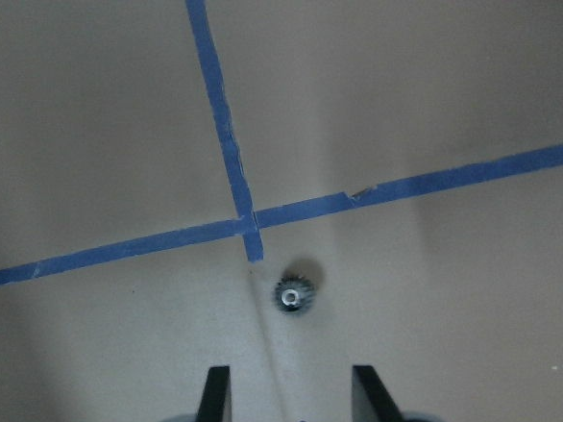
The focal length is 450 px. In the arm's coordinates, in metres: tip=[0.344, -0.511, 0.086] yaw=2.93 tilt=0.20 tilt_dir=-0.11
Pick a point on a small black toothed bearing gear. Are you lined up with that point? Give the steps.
Small black toothed bearing gear: at (295, 290)
Where the gripper would land: (310, 312)
Gap right in the image ≈ -0.009 m
Gap up in the image ≈ 0.012 m
Image right, in the arm's axes = (cos(yaw), sin(yaw)) = (cos(2.93), sin(2.93)) = (-0.978, 0.210)
Image up, in the arm's axes = (-sin(yaw), cos(yaw)) = (-0.210, -0.978)
Move = gap right × image right + gap up × image up = -0.009 × (-0.978, 0.210) + 0.012 × (-0.210, -0.978) = (0.006, -0.014) m
Target = tip + move = (0.344, -0.511) + (0.006, -0.014) = (0.350, -0.525) m
Length of the move = √(0.006² + (-0.014)²) = 0.015 m
Lined up (within 0.02 m)? 0.015 < 0.02, so yes
